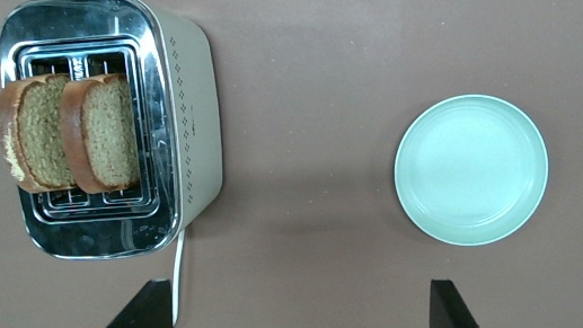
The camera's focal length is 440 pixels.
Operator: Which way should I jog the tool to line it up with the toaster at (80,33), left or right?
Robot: Left, no doubt.
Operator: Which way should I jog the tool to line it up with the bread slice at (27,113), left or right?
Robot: Left, no doubt.
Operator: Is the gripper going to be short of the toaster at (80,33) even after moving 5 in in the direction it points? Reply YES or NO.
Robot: YES
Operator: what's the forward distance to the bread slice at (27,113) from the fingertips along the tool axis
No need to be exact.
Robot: 8 in in the pointing direction.
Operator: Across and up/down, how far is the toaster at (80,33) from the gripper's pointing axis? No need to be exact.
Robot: Move 8 in left and 5 in up.
